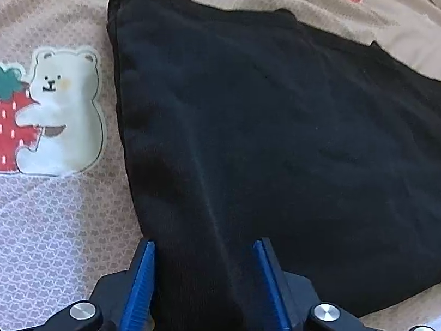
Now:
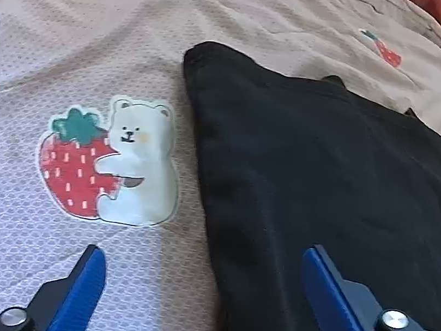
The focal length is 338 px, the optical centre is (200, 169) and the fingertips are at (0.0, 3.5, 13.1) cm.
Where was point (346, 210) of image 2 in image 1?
[298, 141]
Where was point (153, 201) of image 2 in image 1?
[75, 148]
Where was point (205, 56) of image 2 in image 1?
out of view
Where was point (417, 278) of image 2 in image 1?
[394, 216]
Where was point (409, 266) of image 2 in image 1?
[383, 203]
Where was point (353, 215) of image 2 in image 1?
[307, 146]
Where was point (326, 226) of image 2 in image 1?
[274, 159]
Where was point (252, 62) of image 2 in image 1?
out of view
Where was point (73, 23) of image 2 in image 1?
out of view
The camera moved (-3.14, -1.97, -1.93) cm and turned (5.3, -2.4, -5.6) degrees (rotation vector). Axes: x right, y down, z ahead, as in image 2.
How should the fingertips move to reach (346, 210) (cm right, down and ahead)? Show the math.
Same point in image 1: (298, 141)
Lens distortion: too large to triangulate
Depth ≈ 20.4 cm
Right of the camera ≈ 9.5 cm
Down from the camera ≈ 2.6 cm
From the fingertips = (right, down, depth) - fingertips = (9.5, 2.6, 20.4) - (0.0, 3.5, 13.1) = (9.5, -0.9, 7.3) cm
Would the fingertips close on that exact spot? no
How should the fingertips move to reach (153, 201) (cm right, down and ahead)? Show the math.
Same point in image 1: (75, 148)
Lens distortion: too large to triangulate
Depth ≈ 19.4 cm
Right of the camera = (x - centre x) · depth / focal length = (153 - 200) · 19.4 / 338 = -2.7 cm
Down from the camera = (y - centre y) · depth / focal length = (201 - 169) · 19.4 / 338 = 1.8 cm
From the fingertips = (right, down, depth) - fingertips = (-2.7, 1.8, 19.4) - (0.0, 3.5, 13.1) = (-2.7, -1.7, 6.3) cm
Would the fingertips close on that exact spot? no
